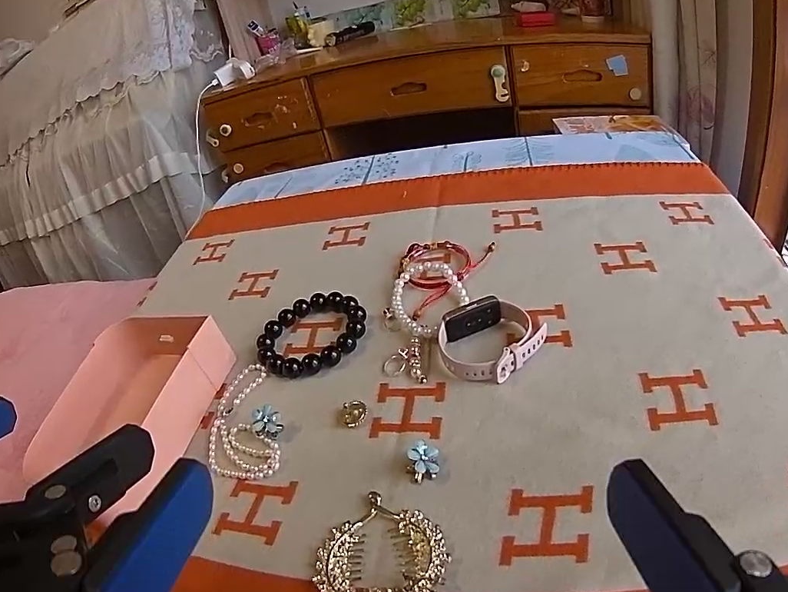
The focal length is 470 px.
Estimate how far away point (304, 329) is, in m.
0.382
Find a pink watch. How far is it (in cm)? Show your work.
Pixel: (483, 314)
Edges: (445, 314), (523, 365)
Size in pixels = √((523 − 445)² + (365 − 314)²) = 93 px
True size ≈ 6.4 cm
Depth = focal length × true size ÷ size in pixels = 470 × 6.4 ÷ 93 = 32.3 cm
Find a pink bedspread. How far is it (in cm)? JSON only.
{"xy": [18, 345], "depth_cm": 74.8}
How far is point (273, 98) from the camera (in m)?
1.094
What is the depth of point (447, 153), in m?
0.596
